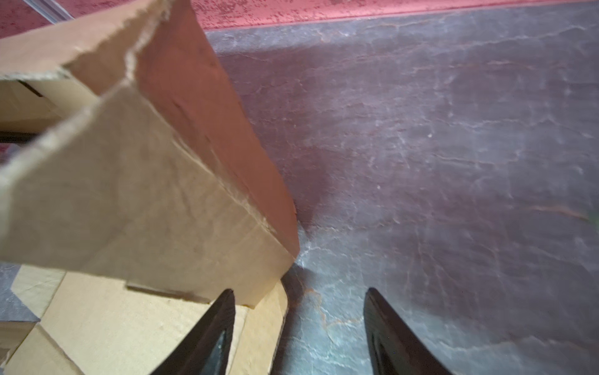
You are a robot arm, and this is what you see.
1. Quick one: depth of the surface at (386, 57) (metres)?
0.229 metres
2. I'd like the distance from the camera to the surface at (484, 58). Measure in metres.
0.194 metres
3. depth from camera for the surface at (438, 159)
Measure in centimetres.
17.6 centimetres
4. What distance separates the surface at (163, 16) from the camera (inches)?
2.8 inches
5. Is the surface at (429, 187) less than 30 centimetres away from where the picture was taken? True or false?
true
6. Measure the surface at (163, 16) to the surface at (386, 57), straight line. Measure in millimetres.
226 millimetres
